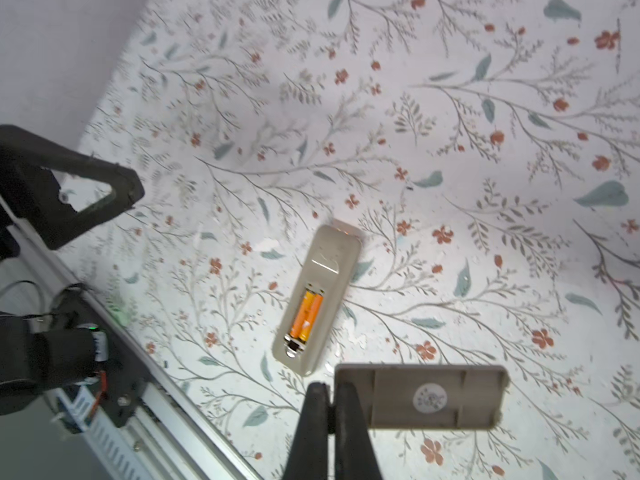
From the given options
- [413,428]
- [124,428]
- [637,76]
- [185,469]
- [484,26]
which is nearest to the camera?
[413,428]

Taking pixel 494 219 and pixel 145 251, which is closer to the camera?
pixel 494 219

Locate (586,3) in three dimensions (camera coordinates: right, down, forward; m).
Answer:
(0.232, -0.193, 0.245)

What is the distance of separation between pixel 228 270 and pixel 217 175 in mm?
113

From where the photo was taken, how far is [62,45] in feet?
1.627

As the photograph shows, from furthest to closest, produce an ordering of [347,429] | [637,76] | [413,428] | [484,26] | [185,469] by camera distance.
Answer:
[185,469] > [484,26] > [637,76] > [413,428] > [347,429]

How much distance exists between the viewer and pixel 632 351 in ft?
0.680

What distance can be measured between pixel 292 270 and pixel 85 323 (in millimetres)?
299

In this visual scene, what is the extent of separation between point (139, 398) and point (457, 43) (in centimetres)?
50.8

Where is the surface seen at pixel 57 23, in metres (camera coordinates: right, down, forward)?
(-0.412, -0.320, 0.479)

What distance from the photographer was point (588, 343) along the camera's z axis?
218mm

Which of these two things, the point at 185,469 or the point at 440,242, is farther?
the point at 185,469

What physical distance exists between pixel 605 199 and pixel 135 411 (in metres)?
0.520

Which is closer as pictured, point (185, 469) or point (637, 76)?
point (637, 76)

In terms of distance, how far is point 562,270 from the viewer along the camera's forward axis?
0.751 feet

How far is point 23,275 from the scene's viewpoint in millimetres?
510

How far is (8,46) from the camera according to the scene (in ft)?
1.480

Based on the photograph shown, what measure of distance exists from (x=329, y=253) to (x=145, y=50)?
0.446m

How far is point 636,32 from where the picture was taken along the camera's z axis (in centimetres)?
22.8

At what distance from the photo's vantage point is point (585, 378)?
216 mm

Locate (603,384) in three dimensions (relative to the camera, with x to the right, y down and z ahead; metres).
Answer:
(0.205, 0.098, 0.211)

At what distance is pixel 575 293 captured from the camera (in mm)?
224

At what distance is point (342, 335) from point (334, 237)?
0.290 feet
